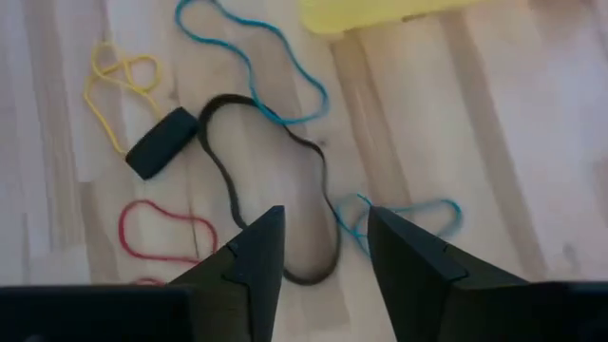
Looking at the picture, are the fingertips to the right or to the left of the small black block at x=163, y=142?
right
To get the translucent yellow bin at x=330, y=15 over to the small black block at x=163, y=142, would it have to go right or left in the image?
left
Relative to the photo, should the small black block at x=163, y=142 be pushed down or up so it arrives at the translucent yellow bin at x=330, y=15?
up
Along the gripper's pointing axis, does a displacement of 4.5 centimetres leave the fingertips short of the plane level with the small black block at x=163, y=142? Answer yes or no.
yes
